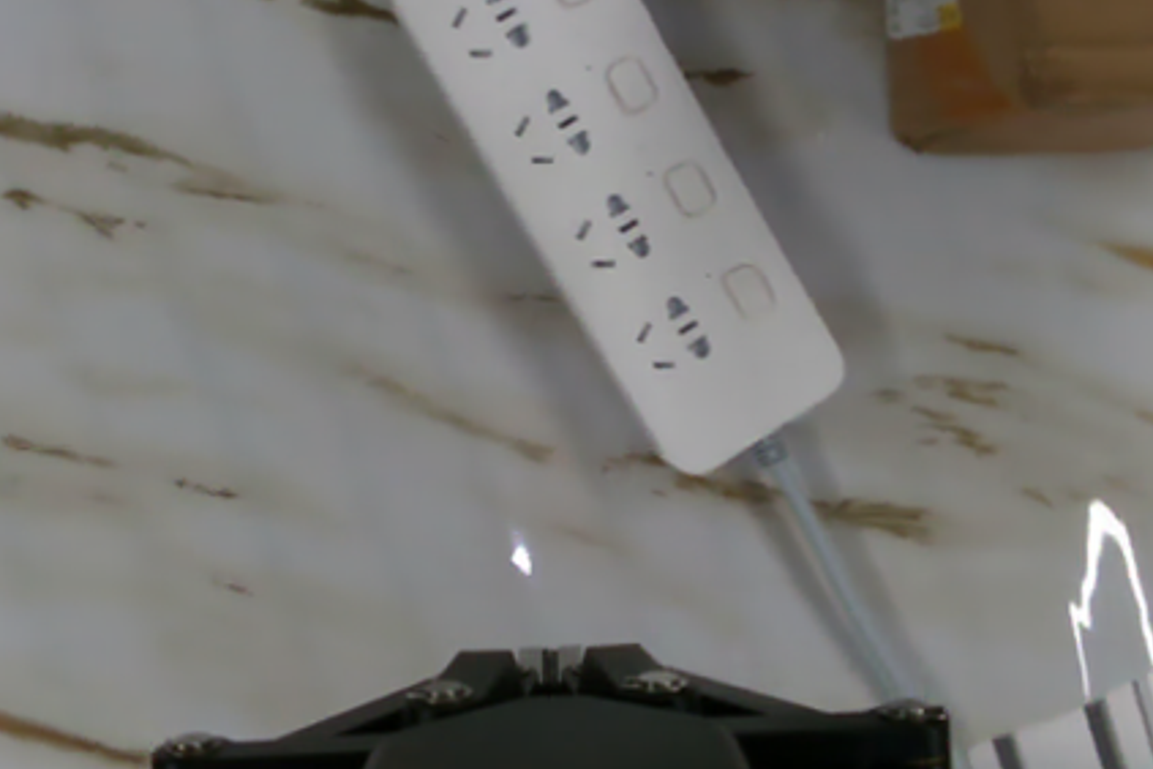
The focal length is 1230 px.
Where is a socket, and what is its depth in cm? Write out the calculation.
Pixel: (519, 9)
Edges: (529, 231), (707, 125)
Apparent size = sqrt((707 - 529)^2 + (231 - 125)^2) = 207 px
Physical size: about 7.3 cm
Depth = focal length * physical size / apparent size = 1230 * 7.3 / 207 = 43.4 cm
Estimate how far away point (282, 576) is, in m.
0.456
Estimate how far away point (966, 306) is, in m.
0.480
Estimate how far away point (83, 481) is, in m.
0.445
